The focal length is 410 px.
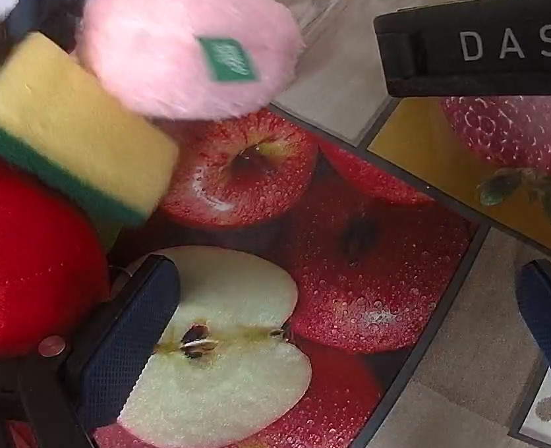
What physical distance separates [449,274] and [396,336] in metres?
0.02

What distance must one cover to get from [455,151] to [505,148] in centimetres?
1.8

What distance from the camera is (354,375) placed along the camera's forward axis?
0.10m

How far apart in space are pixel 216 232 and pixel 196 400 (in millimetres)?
51

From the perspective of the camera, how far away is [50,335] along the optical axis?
8.0 centimetres

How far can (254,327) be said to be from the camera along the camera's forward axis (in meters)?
0.11

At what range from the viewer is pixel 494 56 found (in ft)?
0.20

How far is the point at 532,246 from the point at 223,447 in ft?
0.35

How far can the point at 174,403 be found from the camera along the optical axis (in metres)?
0.10

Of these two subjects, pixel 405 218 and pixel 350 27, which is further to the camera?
pixel 350 27

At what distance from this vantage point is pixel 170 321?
0.12 meters

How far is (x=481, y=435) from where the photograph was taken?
8.7 cm

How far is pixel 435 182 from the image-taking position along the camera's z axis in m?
0.12

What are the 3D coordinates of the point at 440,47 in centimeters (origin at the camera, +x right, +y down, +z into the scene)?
(3.1, -3.4, 6.8)

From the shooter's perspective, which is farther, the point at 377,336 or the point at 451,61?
the point at 377,336

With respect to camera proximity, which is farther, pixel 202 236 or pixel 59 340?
pixel 202 236

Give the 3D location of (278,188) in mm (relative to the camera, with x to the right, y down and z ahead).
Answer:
(1, -11, 128)

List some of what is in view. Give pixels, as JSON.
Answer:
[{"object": "pink plush", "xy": [189, 45]}, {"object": "sponge", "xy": [73, 128]}]
